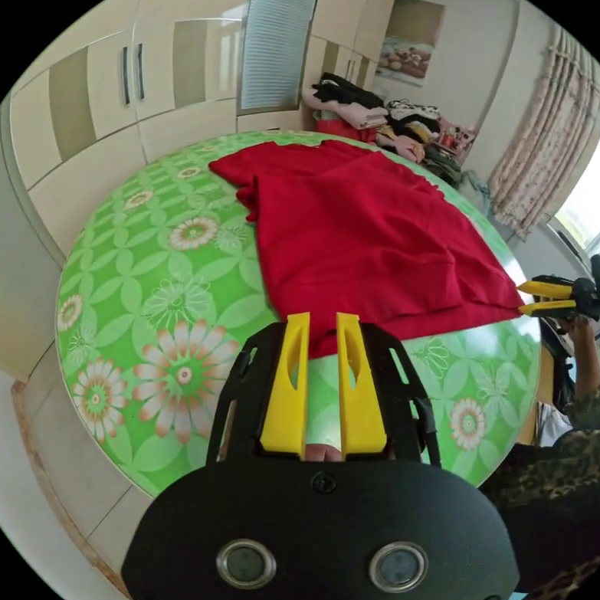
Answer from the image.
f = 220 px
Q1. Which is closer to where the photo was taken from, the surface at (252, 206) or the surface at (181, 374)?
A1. the surface at (181, 374)

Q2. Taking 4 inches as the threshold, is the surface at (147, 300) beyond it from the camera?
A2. yes

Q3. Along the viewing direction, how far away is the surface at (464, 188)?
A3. 54.9 inches

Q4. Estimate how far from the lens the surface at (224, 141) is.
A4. 26.0 inches

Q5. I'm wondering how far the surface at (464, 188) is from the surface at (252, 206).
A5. 78.4 inches

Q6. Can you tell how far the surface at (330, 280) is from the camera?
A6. 11.3 inches

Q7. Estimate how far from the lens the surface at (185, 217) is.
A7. 14.3 inches

